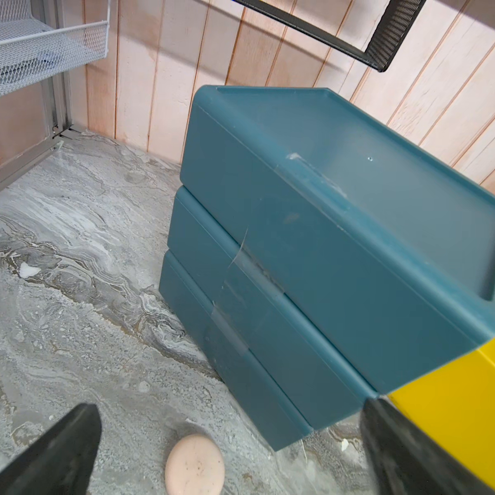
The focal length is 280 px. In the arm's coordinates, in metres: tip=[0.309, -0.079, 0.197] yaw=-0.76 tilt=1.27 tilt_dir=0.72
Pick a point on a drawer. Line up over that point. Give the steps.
Drawer: at (283, 427)
Spot straight below the gripper: (163, 487)
Offset right in the picture ≈ 0.088 m
Offset up in the picture ≈ 0.037 m
Picture right, in the arm's axes = (cos(yaw), sin(yaw)) = (cos(-0.76), sin(-0.76)) = (0.725, -0.689)
Picture up, in the arm's axes = (-sin(yaw), cos(yaw)) = (0.689, 0.725)
Move = offset right × picture right + offset up × picture up = 0.088 × (0.725, -0.689) + 0.037 × (0.689, 0.725) = (0.089, -0.034) m
Goal = tip + move = (0.309, -0.079) + (0.089, -0.034) = (0.398, -0.113) m
Length of the move = √(0.089² + (-0.034)²) = 0.095 m
Already lined up (within 0.02 m)? 0.095 ≥ 0.02, so no
